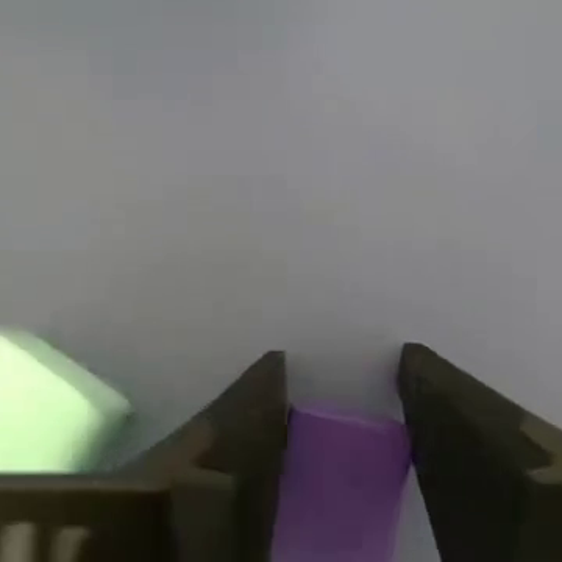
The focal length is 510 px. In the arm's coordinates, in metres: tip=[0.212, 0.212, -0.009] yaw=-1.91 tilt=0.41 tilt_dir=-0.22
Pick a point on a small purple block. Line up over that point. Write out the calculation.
Small purple block: at (337, 467)
Spot straight below the gripper: (336, 368)
Offset right in the picture ≈ 0.000 m
Offset up in the picture ≈ -0.018 m
Picture right, in the arm's axes = (cos(yaw), sin(yaw)) = (cos(-1.91), sin(-1.91)) = (-0.333, -0.943)
Picture up, in the arm's axes = (-sin(yaw), cos(yaw)) = (0.943, -0.333)
Move = offset right · picture right + offset up · picture up = 0.000 · (-0.333, -0.943) + (-0.018) · (0.943, -0.333) = (-0.017, 0.006) m
Goal = tip + move = (0.212, 0.212) + (-0.017, 0.006) = (0.195, 0.218) m
Length of the move = √((-0.017)² + 0.006²) = 0.018 m
Already lined up (within 0.02 m)? 0.018 < 0.02, so yes
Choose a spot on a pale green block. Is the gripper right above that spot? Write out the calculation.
Pale green block: at (14, 420)
Spot straight below the gripper: (336, 368)
Offset right in the picture ≈ -0.063 m
Offset up in the picture ≈ -0.008 m
Picture right, in the arm's axes = (cos(yaw), sin(yaw)) = (cos(-1.91), sin(-1.91)) = (-0.333, -0.943)
Picture up, in the arm's axes = (-sin(yaw), cos(yaw)) = (0.943, -0.333)
Move = offset right · picture right + offset up · picture up = -0.063 · (-0.333, -0.943) + (-0.008) · (0.943, -0.333) = (0.013, 0.062) m
Goal = tip + move = (0.212, 0.212) + (0.013, 0.062) = (0.225, 0.274) m
Length of the move = √(0.013² + 0.062²) = 0.063 m
Lined up (within 0.02 m)? 0.063 ≥ 0.02, so no
